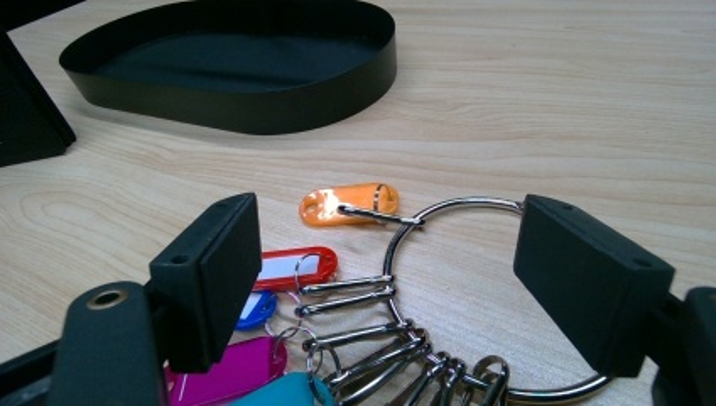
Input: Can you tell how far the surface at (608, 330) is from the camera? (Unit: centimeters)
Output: Approximately 6.7 cm.
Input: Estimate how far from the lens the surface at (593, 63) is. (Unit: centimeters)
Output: Depth: 24.9 cm.
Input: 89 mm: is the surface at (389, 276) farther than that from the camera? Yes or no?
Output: Yes.
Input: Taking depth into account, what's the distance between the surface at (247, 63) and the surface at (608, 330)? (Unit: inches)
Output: Somewhere around 12.5 in.
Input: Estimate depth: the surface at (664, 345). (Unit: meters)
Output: Roughly 0.061 m.
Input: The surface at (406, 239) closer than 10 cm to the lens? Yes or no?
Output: No.
